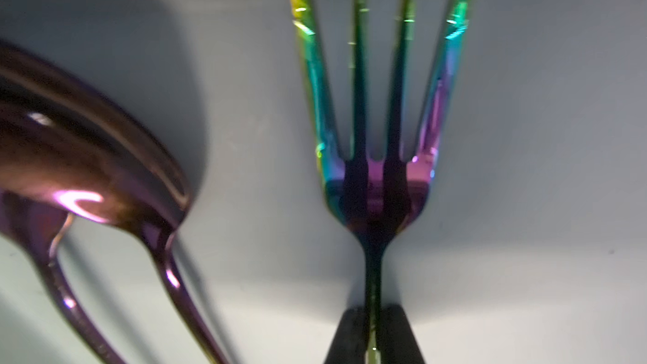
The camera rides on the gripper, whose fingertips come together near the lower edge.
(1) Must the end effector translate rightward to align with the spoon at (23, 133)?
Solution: nope
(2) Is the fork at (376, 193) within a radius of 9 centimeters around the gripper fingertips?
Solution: yep
